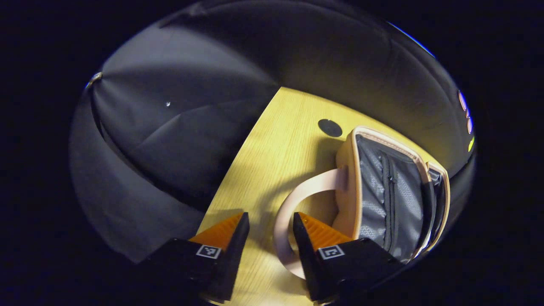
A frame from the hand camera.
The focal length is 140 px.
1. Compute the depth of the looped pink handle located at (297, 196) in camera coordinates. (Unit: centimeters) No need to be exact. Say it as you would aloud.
Thirteen centimetres
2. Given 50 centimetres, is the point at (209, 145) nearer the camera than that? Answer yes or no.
Yes
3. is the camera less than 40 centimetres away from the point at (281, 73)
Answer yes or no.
Yes
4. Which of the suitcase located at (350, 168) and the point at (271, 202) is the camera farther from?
The point at (271, 202)
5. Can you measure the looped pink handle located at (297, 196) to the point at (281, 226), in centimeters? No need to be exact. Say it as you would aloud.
Four centimetres
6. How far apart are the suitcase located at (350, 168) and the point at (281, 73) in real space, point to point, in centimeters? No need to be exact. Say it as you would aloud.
Twenty-nine centimetres
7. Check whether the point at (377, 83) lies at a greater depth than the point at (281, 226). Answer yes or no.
Yes
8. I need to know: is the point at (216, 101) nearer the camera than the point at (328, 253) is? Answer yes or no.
No
